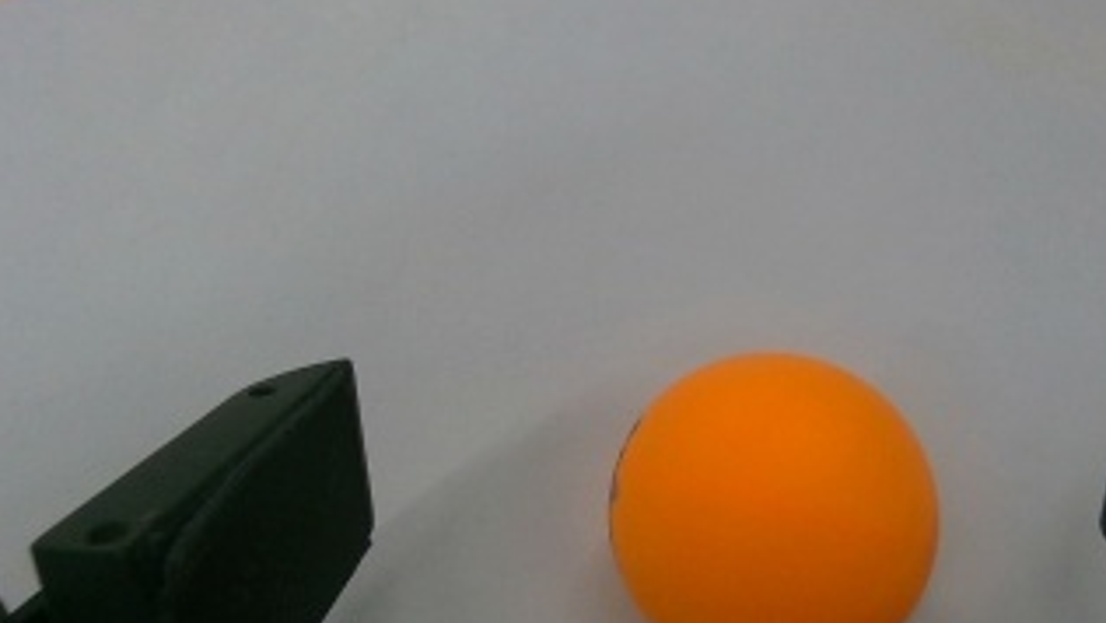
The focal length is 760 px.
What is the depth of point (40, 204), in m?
0.137
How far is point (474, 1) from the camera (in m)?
0.177
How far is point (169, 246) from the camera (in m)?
0.134
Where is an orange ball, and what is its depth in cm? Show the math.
Pixel: (775, 495)
Edge pixels: (610, 518), (936, 518)
Apparent span = 936 − 610 = 326 px
Physical span ≈ 3.7 cm
Depth = focal length × physical span ÷ apparent span = 760 × 3.7 ÷ 326 = 8.6 cm
